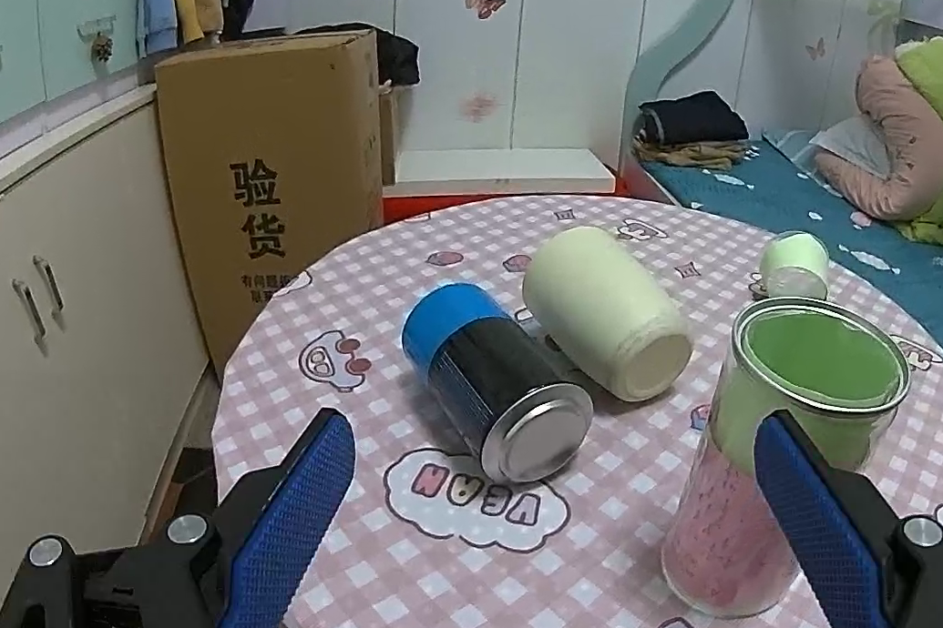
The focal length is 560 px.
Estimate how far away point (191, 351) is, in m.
1.134
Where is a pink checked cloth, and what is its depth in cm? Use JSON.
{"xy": [551, 593], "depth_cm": 22.4}
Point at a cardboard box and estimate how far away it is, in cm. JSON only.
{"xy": [278, 184], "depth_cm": 105.0}
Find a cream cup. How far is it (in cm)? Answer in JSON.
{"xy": [606, 325], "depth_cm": 32.2}
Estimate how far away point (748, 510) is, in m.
0.182
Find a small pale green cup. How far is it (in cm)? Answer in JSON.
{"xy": [794, 263], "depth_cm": 42.6}
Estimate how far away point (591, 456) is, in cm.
30.5
